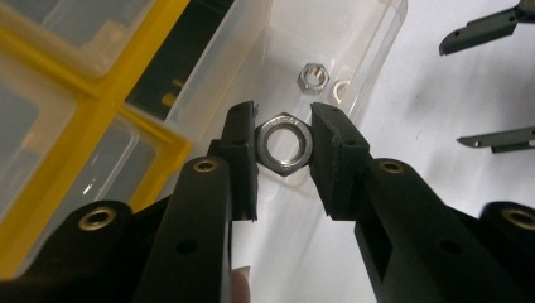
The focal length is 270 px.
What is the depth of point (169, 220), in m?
0.06
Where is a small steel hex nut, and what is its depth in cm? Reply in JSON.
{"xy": [313, 78], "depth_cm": 21.2}
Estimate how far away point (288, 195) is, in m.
0.22
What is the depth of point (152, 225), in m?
0.07
